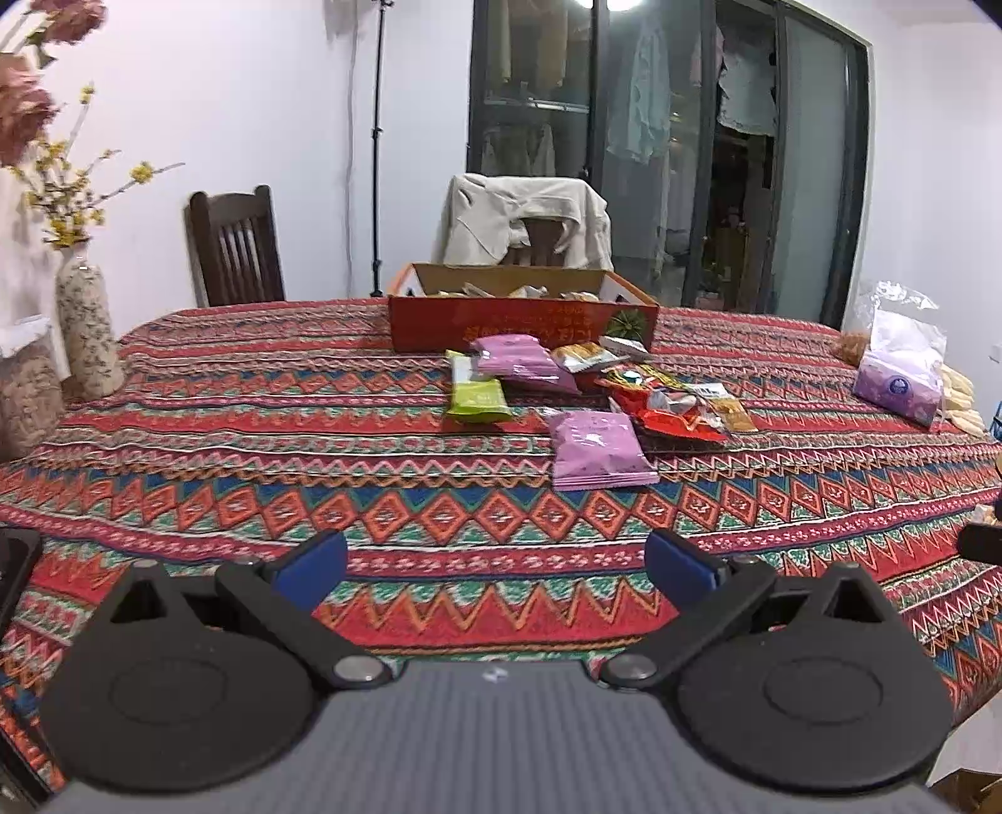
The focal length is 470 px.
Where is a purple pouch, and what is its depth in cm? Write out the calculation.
Pixel: (598, 451)
Opposite edges: (553, 452), (640, 445)
Size in the image = sqrt((640 - 553)^2 + (452 - 445)^2) = 87 px
True size ≈ 6.6 cm
Distance from the camera = focal length * true size / size in the image = 470 * 6.6 / 87 = 35.7 cm
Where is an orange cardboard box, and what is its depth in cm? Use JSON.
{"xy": [519, 319], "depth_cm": 53.6}
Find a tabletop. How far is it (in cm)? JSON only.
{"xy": [250, 439], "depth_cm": 36.2}
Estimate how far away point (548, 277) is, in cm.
73.2
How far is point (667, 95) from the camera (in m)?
1.855
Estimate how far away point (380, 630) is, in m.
0.213
